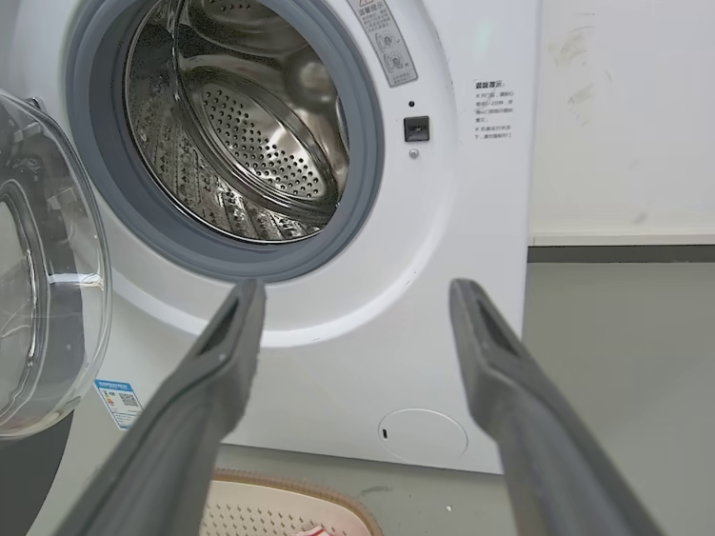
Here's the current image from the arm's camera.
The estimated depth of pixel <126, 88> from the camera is 53.9 cm.
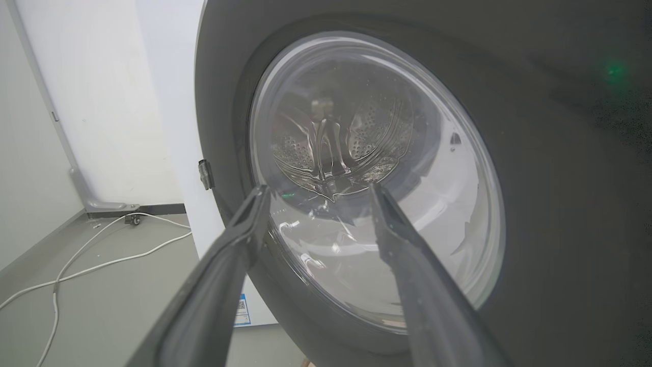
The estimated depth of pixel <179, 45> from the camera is 34.7 cm.
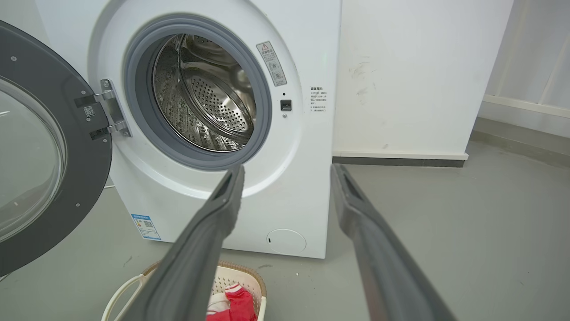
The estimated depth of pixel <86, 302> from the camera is 59.0 cm.
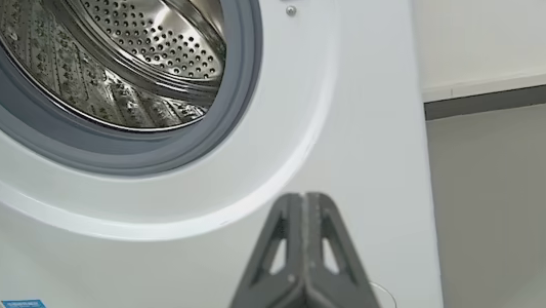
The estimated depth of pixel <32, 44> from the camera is 77.7 cm.
